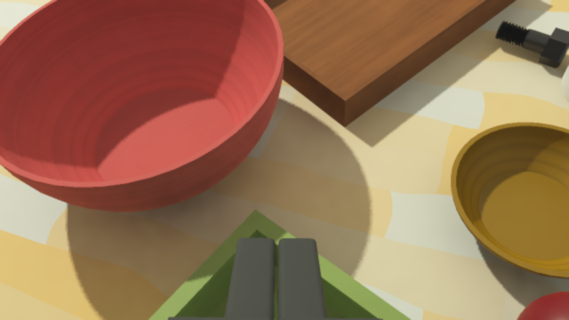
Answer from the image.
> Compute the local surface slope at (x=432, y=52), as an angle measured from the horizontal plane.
about 90°
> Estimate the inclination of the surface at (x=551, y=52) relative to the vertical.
about 30°
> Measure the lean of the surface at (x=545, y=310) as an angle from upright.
about 40°
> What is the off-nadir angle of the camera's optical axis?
about 37°
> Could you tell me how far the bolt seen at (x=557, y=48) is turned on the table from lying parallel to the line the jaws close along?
about 36°
